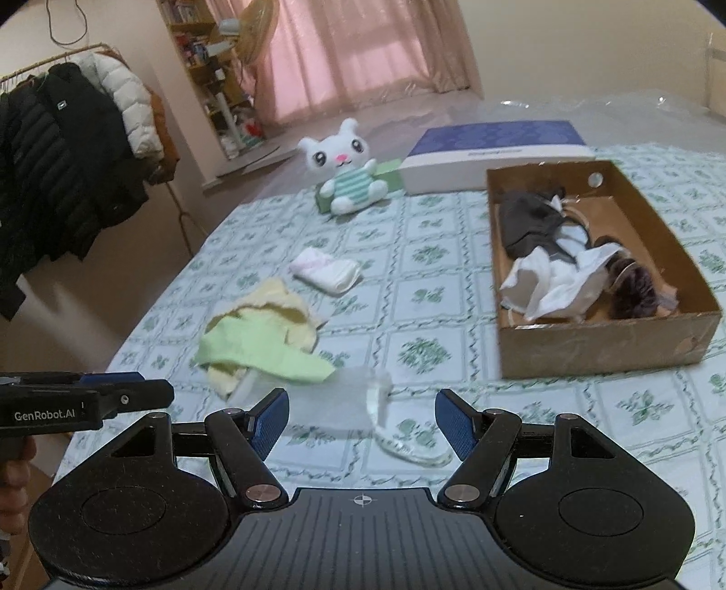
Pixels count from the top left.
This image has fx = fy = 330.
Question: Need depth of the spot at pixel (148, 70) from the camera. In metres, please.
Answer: Its depth is about 1.134 metres.

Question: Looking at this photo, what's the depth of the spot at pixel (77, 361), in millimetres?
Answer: Roughly 1040 millimetres.

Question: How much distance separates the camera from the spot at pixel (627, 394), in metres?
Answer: I'd say 0.217 metres.

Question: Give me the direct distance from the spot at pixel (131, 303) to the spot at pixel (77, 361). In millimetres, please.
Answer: About 380 millimetres, straight-line.

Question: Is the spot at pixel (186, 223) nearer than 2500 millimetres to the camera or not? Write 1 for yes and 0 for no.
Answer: 1

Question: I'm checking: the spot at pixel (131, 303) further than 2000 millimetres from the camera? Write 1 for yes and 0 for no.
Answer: 0

